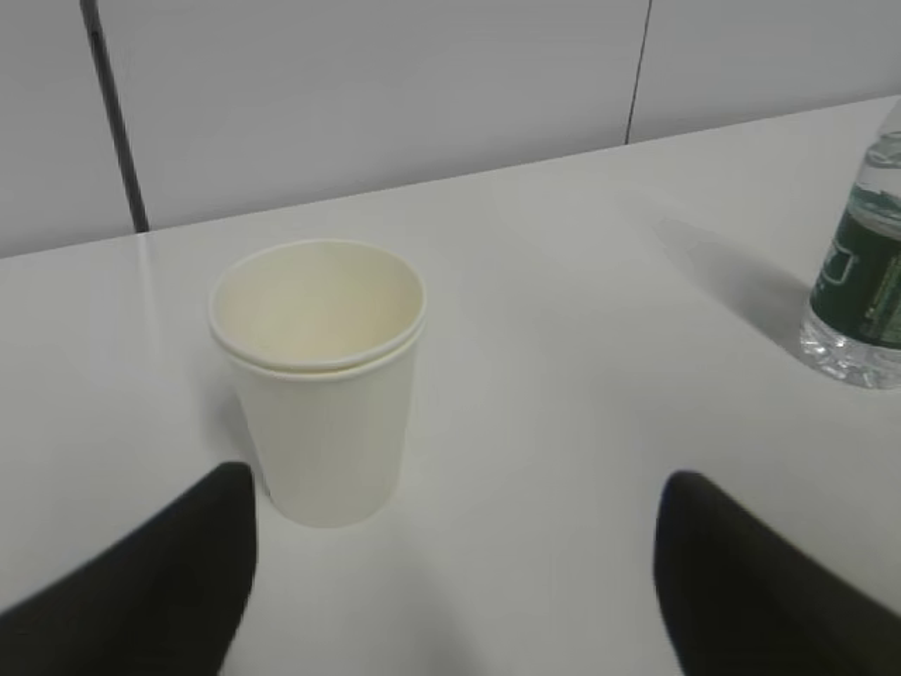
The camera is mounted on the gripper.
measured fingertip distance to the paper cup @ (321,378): 9 centimeters
